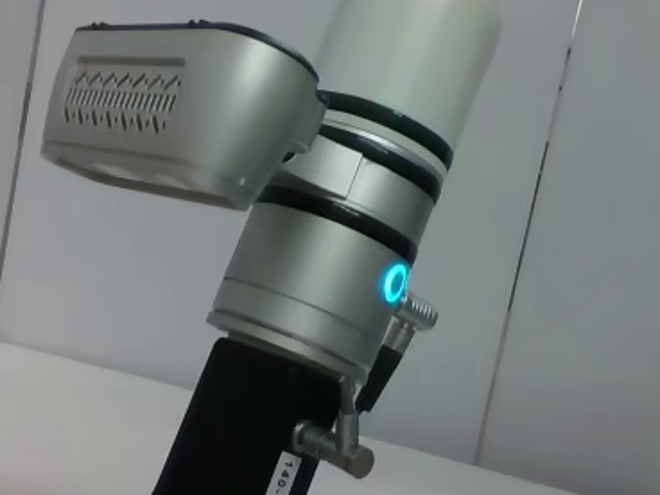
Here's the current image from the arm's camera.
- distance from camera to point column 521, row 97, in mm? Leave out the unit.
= 785
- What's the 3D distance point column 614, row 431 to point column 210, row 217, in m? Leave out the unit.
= 0.334
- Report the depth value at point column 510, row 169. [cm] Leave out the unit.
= 79.2
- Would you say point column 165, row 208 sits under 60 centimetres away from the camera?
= no
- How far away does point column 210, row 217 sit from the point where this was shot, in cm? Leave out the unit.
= 82.2
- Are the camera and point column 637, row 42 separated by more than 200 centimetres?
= no
